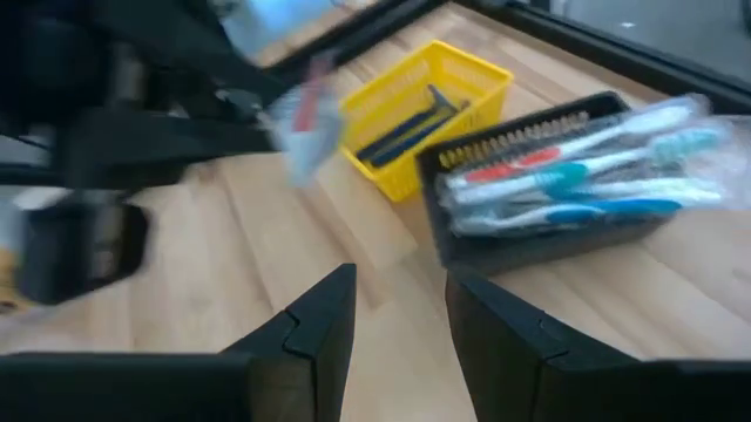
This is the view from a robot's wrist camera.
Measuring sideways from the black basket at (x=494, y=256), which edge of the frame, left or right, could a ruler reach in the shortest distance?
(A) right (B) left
A
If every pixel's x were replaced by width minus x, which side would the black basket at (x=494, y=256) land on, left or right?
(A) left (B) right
A
